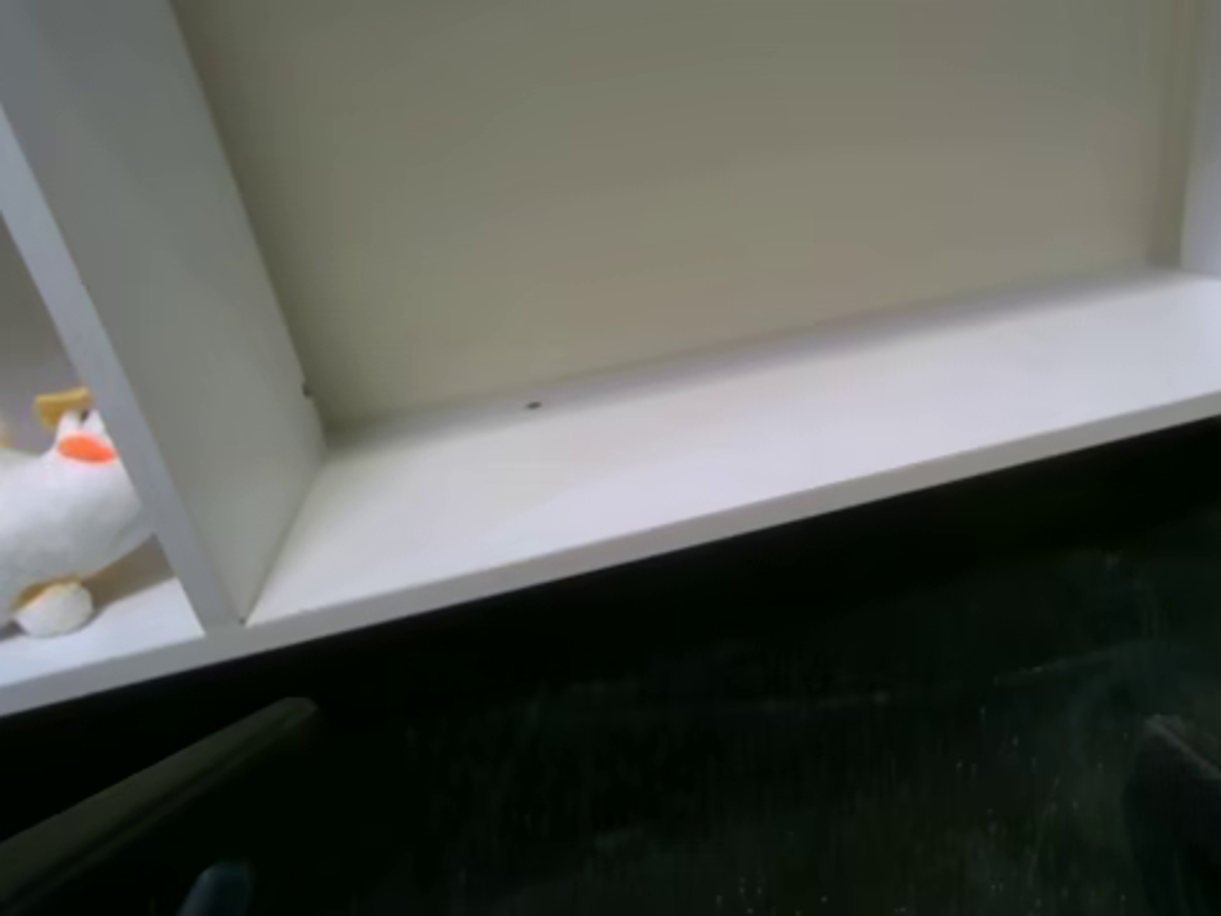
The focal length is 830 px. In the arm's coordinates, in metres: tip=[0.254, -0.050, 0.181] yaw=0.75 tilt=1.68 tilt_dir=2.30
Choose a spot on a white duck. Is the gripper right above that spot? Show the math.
White duck: at (29, 517)
Going straight down, the gripper lands: below the picture
Gap right in the picture ≈ -0.272 m
Gap up in the picture ≈ 0.161 m
Picture right, in the arm's axes = (cos(yaw), sin(yaw)) = (cos(0.75), sin(0.75)) = (0.732, 0.682)
Picture up, in the arm's axes = (-sin(yaw), cos(yaw)) = (-0.682, 0.732)
Move = gap right × picture right + gap up × picture up = -0.272 × (0.732, 0.682) + 0.161 × (-0.682, 0.732) = (-0.309, -0.068) m
Target = tip + move = (0.254, -0.050) + (-0.309, -0.068) = (-0.055, -0.118) m
Length of the move = √((-0.309)² + (-0.068)²) = 0.316 m
Lined up (within 0.02 m)? 0.316 ≥ 0.02, so no
